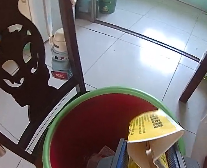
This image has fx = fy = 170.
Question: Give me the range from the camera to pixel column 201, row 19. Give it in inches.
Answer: around 76.9 inches

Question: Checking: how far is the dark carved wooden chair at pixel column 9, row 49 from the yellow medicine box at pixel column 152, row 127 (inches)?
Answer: around 14.4 inches

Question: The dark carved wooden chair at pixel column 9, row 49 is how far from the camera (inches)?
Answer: around 13.8 inches

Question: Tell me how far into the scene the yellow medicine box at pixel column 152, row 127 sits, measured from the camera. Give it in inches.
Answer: around 4.8 inches

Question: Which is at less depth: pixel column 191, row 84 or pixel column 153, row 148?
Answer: pixel column 153, row 148

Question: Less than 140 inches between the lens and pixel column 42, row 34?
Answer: yes

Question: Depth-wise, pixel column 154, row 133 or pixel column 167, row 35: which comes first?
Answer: pixel column 154, row 133

